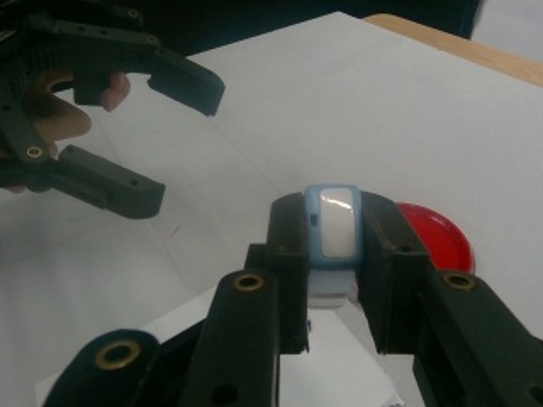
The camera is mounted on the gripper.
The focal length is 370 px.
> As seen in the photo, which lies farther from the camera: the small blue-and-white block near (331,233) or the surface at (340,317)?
The surface at (340,317).
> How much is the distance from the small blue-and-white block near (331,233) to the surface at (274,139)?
About 9.9 inches.
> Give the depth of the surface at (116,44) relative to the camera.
About 7.6 inches.
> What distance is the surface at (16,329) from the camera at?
About 8.8 inches.
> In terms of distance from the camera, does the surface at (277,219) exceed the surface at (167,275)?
No.
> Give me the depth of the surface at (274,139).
About 13.2 inches.
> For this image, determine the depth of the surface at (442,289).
About 2.6 inches.
